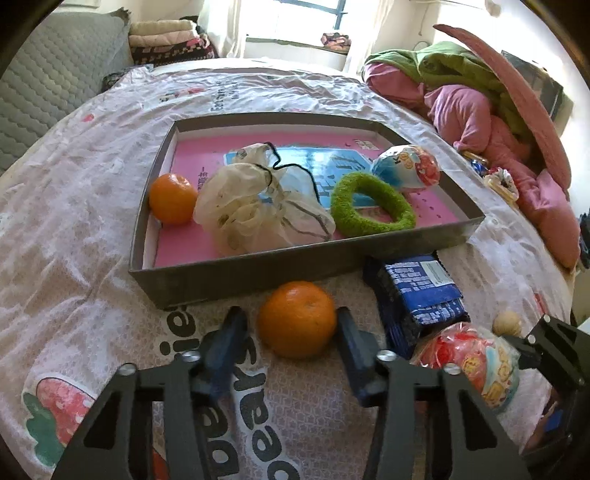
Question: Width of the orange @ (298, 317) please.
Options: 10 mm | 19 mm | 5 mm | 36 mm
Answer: 36 mm

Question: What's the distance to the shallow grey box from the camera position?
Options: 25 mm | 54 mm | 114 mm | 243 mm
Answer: 114 mm

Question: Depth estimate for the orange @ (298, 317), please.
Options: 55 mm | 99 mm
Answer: 99 mm

